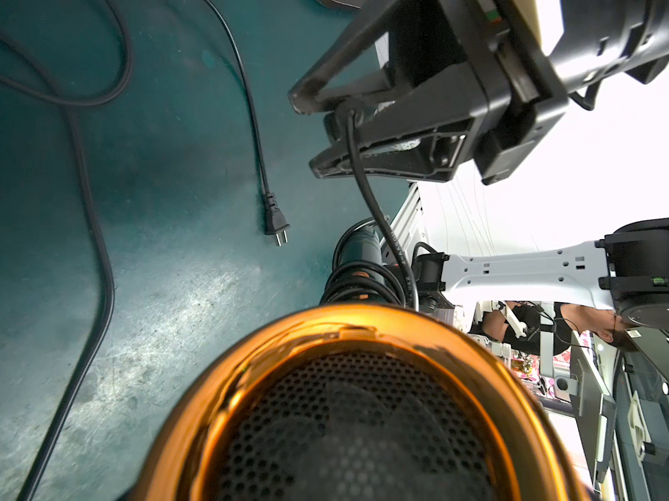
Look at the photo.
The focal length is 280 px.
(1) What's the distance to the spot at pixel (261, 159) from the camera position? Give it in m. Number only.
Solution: 0.318
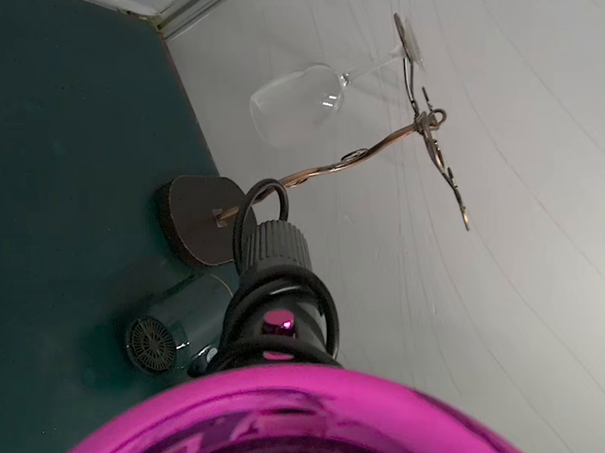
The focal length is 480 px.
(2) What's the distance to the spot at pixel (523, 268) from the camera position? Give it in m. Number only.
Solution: 0.719
